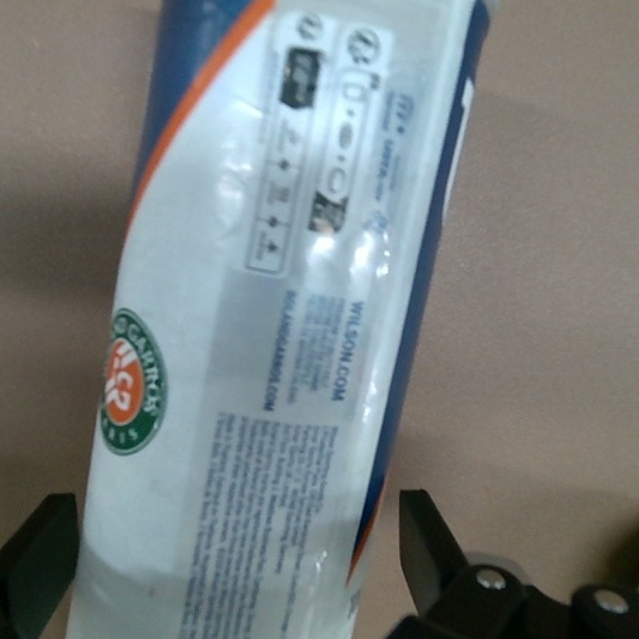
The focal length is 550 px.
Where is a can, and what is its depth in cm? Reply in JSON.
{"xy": [311, 89], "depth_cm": 9.3}
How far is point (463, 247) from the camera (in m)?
0.176
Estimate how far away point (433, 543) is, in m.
0.120
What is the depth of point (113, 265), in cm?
16.9
